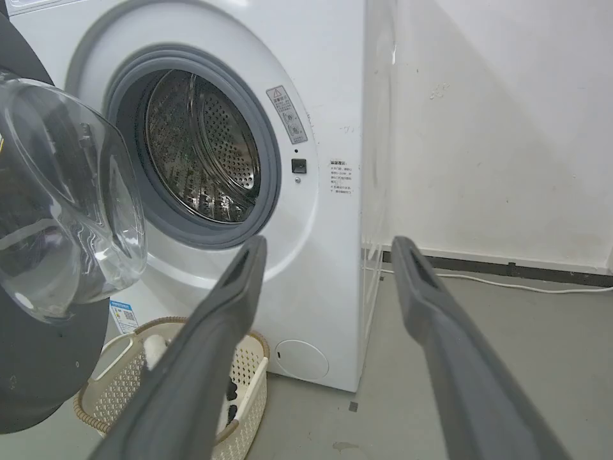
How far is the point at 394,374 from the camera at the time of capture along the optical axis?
68.6 cm

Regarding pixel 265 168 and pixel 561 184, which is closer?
pixel 265 168

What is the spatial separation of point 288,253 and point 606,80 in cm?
85.0

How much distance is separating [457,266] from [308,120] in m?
0.791

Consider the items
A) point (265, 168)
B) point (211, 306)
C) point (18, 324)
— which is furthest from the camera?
point (265, 168)

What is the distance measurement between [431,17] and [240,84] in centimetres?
58.5

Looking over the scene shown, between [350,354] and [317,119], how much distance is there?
1.372ft

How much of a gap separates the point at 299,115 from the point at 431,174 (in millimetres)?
597

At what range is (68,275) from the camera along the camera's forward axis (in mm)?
326

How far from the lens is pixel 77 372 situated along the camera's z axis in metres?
0.354

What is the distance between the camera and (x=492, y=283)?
3.065 feet

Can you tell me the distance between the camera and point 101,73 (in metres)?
0.512

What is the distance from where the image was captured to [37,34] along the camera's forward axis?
50.0 centimetres

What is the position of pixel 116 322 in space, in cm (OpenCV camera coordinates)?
(-47.1, 23.0, 78.6)

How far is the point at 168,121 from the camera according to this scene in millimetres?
619

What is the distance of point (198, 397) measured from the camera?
0.211ft

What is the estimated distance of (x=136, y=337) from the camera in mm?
638

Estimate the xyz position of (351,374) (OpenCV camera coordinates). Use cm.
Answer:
(8.7, 27.8, 60.0)

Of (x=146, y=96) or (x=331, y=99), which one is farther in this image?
(x=146, y=96)

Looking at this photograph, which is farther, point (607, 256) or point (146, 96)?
point (607, 256)

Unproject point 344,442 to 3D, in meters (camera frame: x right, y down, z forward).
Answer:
(0.070, 0.391, 0.568)

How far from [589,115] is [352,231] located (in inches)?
29.03

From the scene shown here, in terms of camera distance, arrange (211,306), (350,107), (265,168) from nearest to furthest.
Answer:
(211,306) < (350,107) < (265,168)
